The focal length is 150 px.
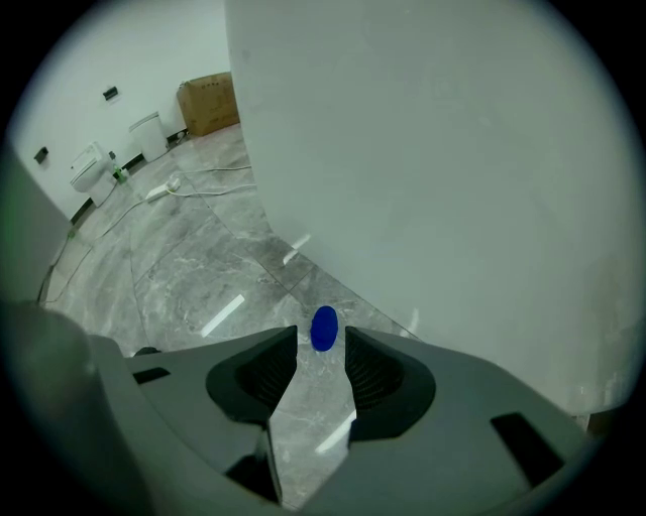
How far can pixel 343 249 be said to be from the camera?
274 mm

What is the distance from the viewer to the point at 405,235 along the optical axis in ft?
0.561

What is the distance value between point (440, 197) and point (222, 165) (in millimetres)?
999

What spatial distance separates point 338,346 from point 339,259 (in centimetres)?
18.7

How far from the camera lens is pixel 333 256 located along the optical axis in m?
0.313

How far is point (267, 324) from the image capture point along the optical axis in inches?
12.34

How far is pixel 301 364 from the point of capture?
274mm

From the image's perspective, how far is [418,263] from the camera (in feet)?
0.601

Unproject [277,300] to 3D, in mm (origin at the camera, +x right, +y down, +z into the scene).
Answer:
(-106, 108, 341)

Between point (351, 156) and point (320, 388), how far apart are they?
0.392 m

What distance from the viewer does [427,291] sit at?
0.663ft

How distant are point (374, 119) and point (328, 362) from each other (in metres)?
0.388

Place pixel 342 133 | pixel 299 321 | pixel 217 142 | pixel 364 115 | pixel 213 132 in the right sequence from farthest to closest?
pixel 213 132
pixel 217 142
pixel 299 321
pixel 342 133
pixel 364 115

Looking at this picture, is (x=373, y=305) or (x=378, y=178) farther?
(x=373, y=305)

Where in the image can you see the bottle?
[324,330]

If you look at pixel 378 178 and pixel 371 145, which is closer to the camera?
pixel 371 145

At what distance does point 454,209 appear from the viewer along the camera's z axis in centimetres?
11.3

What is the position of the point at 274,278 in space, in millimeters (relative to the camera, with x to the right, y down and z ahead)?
(-121, 60, 370)
